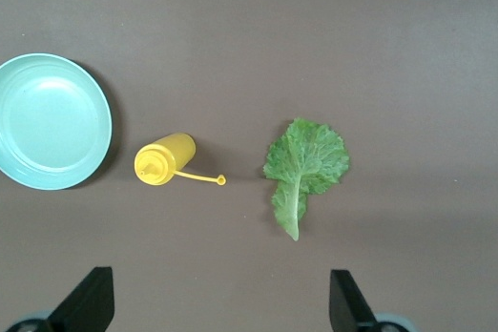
- How far off is the yellow squeeze bottle from the hand's fingertips? Report lengths in mm. Roughly is fine. Don't use digits.
- Two hundred sixty-one millimetres
- How far off is the lettuce leaf from the hand's fingertips? Report lengths in mm. Roughly is fine. Don't use digits.
- Three hundred eighty-five millimetres
